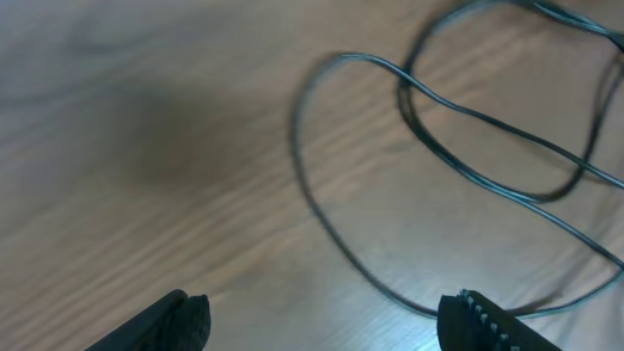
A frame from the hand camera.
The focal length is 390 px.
Operator: What's the camera depth reading for the spot at pixel <489, 66>? Answer in a sentence.
Robot: By my estimate, the spot at pixel <489, 66> is 338 millimetres from the camera.
Operator: the depth at the spot at pixel <270, 336>? Answer in a sentence.
Robot: From the lens, the spot at pixel <270, 336> is about 295 millimetres away.
Operator: What's the camera depth reading for the spot at pixel <171, 190>? Answer in a sentence.
Robot: The camera is separated from the spot at pixel <171, 190> by 318 millimetres.
Operator: Find the depth of the spot at pixel <342, 327>. Answer in a sentence.
Robot: Along the camera's viewing axis, the spot at pixel <342, 327> is 295 millimetres out.
Operator: What is the distance between the camera and the spot at pixel <350, 94>? Answer in a sentence.
Robot: The spot at pixel <350, 94> has a depth from the camera of 334 millimetres.
Operator: Give me the range from the camera to the spot at pixel <212, 139>. Answer in a sentence.
Robot: The depth of the spot at pixel <212, 139> is 327 millimetres.
